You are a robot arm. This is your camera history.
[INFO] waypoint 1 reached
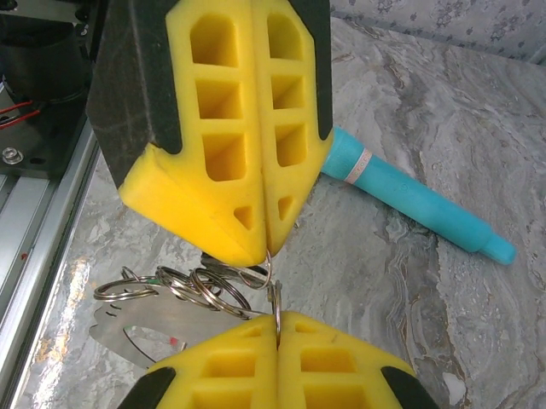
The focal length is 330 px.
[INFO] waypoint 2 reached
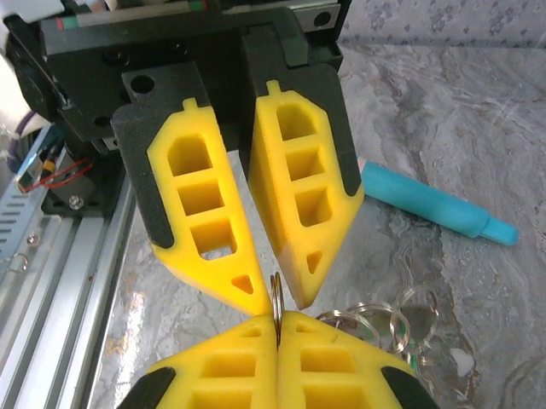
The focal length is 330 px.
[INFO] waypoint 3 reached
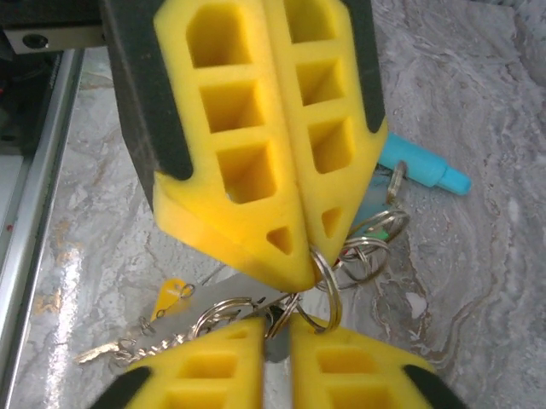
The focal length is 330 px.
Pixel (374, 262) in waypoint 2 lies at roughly 323 mm from the camera.
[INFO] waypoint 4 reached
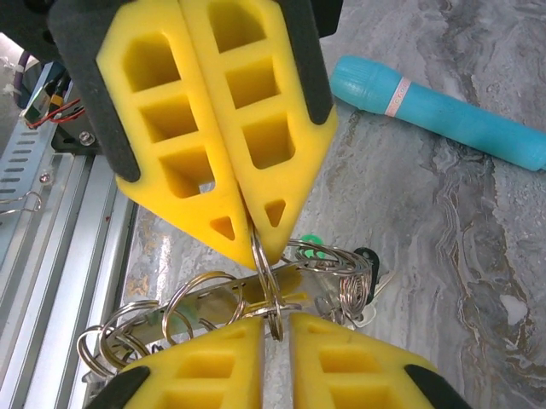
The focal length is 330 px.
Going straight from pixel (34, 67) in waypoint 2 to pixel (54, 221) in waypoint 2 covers 145 mm.
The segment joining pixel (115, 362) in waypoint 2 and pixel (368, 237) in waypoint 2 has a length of 251 mm.
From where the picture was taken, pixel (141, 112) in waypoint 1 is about 62 mm away.
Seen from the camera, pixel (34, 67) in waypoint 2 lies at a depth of 269 mm.
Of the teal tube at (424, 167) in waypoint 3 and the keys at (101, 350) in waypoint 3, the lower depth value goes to the keys.
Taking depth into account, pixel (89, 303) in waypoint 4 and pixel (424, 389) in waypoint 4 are 257 mm apart.
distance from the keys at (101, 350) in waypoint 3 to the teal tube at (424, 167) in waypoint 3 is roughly 313 mm
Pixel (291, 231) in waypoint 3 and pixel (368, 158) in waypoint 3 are 25 mm apart.
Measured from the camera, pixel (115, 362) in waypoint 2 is 256 mm away.
